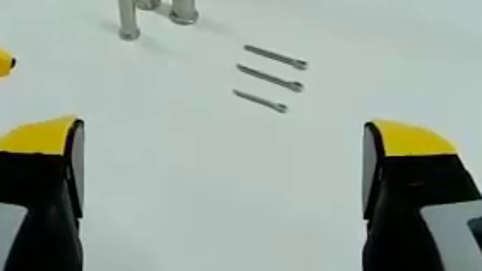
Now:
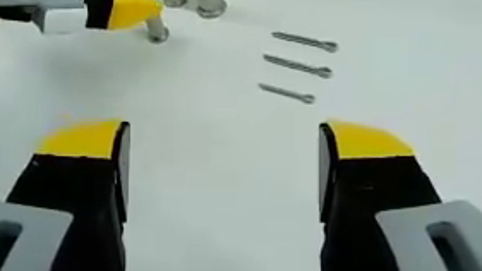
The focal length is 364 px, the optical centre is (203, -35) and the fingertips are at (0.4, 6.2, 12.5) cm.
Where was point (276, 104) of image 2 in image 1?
[248, 111]
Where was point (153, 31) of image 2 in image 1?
[126, 28]
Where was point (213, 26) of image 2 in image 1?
[185, 32]
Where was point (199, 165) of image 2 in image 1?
[172, 161]
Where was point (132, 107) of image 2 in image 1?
[101, 99]
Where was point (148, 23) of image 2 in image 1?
[122, 19]
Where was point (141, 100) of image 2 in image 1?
[110, 93]
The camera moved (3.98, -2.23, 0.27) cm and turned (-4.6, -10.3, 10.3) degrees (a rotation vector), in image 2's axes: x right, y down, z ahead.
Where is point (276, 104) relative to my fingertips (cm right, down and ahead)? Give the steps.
Match in image 1: (248, 111)
Lens distortion: large, but it mostly cancels out here
Without the rotation = (248, 111) rotated by (4.6, 10.3, -10.3) degrees = (338, 68)
Disparity in x = 338 − 276 = 62 px
Pixels from centre = 338 − 203 = 135 px
Depth = (focal length × move right − pixels from centre × move ahead) / disparity = (364 × 3.98 − 135 × 0.27) / 62 = (1448.72 − 36.45) / 62 = 1412.27 / 62 = 22.8 cm
Right of the camera ≈ 4.9 cm
Down from the camera ≈ 9.3 cm
Offset = (right, down, depth) − fingertips = (4.9, 9.3, 22.8) − (0.4, 6.2, 12.5) = (4.5, 3.1, 10.3) cm
Between the fingers? no
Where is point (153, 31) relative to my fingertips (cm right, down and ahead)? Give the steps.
Match in image 1: (126, 28)
Lens distortion: small
Without the rotation = (126, 28) rotated by (4.6, 10.3, -10.3) degrees = (202, 4)
Disparity in x = 202 − 153 = 49 px
Pixels from centre = 202 − 203 = -1 px
Depth = (focal length × move right − pixels from centre × move ahead) / disparity = (364 × 3.98 − (-1) × 0.27) / 49 = (1448.72 − (-0.27)) / 49 = 1448.99 / 49 = 29.6 cm
Right of the camera = (x − centre x) × depth / focal length = (153 − 203) × 29.6 / 364 = -4.1 cm
Down from the camera = (y − centre y) × depth / focal length = (31 − (-35)) × 29.6 / 364 = 5.4 cm
Offset = (right, down, depth) − fingertips = (-4.1, 5.4, 29.6) − (0.4, 6.2, 12.5) = (-4.5, -0.8, 17.1) cm
Between the fingers? no
